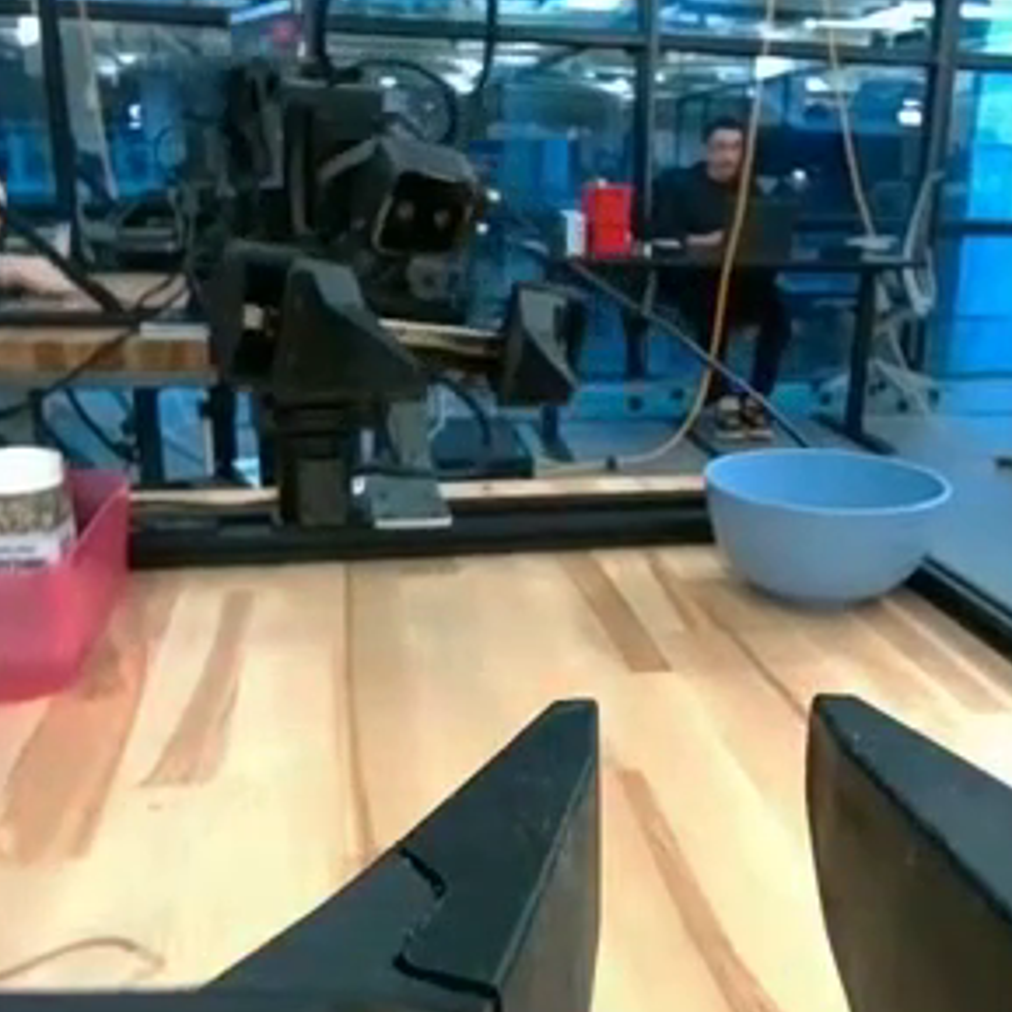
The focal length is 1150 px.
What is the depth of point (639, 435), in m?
4.212
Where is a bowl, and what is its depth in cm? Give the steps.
Location: (838, 544)
Edge pixels: (716, 528), (933, 528)
Size in pixels = 933 − 716 = 217 px
True size ≈ 12.6 cm
Distance = focal length × true size / size in pixels = 1150 × 12.6 / 217 = 66.8 cm
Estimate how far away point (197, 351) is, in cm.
170.5
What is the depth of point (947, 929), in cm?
8.0
